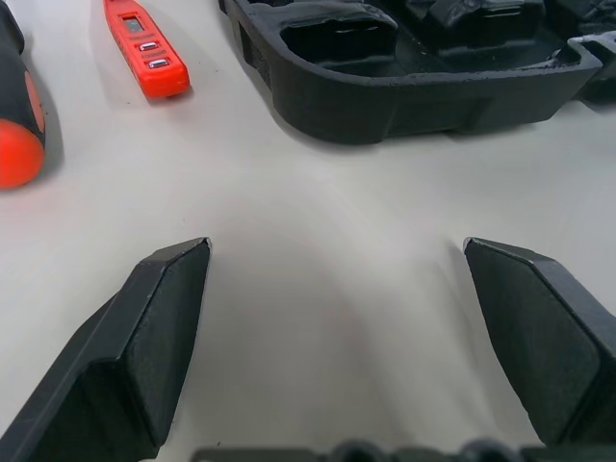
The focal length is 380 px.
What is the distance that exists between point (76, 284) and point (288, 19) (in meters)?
0.109

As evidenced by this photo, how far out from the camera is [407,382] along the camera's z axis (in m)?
0.091

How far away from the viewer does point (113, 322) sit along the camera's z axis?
6.3 centimetres

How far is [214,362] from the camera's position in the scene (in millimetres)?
90

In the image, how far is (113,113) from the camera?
0.141m

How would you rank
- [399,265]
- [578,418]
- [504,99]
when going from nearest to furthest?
[578,418], [399,265], [504,99]

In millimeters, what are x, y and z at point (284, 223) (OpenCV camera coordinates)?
(-7, -3, 114)

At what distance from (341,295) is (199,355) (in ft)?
0.127

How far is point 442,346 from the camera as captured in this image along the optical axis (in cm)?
9.7

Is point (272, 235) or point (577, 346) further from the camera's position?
point (272, 235)

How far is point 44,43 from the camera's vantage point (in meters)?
0.159

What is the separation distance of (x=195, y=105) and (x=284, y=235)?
0.071 meters

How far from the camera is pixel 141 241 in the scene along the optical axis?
4.18 inches

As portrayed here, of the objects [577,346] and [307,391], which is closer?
[577,346]

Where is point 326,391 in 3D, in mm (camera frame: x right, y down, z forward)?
(5, 37, 88)

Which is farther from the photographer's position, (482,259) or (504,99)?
(504,99)

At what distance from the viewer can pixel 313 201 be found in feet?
0.390

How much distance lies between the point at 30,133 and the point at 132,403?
90 mm

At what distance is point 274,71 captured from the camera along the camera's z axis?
12.3cm

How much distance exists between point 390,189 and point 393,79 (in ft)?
0.110

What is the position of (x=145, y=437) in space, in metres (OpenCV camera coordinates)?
(-0.028, 0.036, 0.066)

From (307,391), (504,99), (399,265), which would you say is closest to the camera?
(307,391)
